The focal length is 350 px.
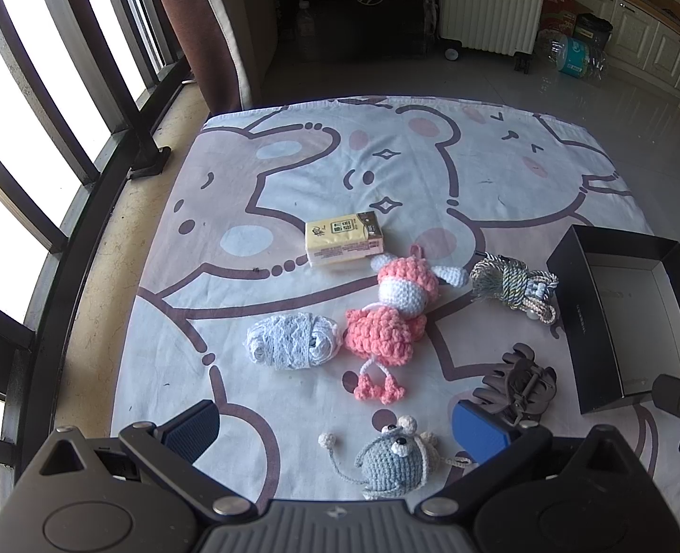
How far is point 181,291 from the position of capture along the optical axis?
37.2 centimetres

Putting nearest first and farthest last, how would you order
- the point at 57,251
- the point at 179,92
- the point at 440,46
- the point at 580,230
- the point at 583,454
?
1. the point at 583,454
2. the point at 580,230
3. the point at 57,251
4. the point at 179,92
5. the point at 440,46

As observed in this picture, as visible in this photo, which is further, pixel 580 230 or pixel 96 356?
pixel 96 356

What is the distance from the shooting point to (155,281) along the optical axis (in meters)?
0.387

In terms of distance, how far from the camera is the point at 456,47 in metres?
0.992

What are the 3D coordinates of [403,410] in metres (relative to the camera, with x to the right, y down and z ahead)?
(0.055, 0.113, 0.283)

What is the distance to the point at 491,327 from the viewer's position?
318mm

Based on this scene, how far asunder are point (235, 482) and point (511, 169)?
50.4 cm

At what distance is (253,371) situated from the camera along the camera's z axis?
0.313 metres

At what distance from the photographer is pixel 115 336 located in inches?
16.03

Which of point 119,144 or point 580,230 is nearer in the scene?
point 580,230

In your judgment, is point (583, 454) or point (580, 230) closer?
point (583, 454)

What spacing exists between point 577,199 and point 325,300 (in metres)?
0.383

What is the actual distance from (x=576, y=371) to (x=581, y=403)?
0.108ft

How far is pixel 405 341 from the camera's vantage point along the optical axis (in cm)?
27.2

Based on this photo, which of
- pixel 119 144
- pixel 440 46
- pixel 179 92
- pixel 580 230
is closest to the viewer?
pixel 580 230

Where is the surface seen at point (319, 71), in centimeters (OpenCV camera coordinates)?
(-6.2, -65.2, 97.8)

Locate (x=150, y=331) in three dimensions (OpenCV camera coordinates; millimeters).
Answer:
(-211, 56, 349)

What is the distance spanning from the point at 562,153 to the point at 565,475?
1.891 feet

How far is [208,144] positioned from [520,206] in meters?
0.471

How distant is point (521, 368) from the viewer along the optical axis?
9.83 inches

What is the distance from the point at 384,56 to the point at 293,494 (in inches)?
47.07

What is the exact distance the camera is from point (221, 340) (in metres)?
0.333
